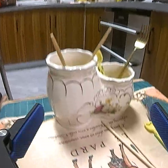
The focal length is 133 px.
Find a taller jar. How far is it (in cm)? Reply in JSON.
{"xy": [72, 91], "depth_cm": 18.8}
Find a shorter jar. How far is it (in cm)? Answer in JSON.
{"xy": [117, 91], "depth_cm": 23.1}
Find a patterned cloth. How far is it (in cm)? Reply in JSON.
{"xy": [59, 159], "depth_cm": 16.8}
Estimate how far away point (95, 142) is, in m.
0.208
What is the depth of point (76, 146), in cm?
19.6
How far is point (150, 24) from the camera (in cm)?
66.2
